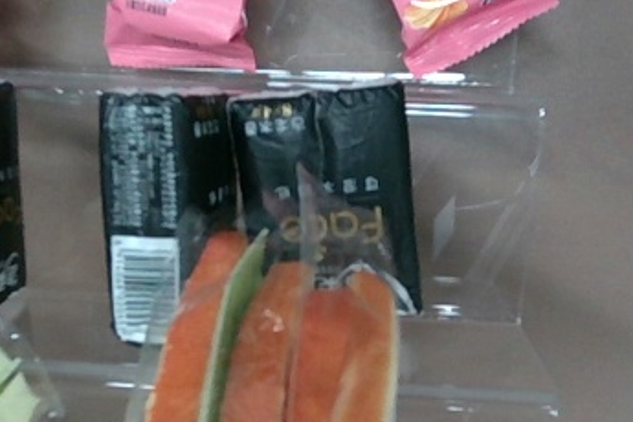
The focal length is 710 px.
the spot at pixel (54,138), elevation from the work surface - 0 millimeters
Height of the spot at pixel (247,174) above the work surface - 118 millimeters
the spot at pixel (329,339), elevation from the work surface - 195 millimeters
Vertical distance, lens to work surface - 333 millimeters
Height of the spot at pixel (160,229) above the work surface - 143 millimeters
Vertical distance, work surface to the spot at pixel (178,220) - 143 millimeters
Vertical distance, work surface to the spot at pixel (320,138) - 119 millimeters
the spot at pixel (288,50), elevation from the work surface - 0 millimeters
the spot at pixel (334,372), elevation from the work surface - 203 millimeters
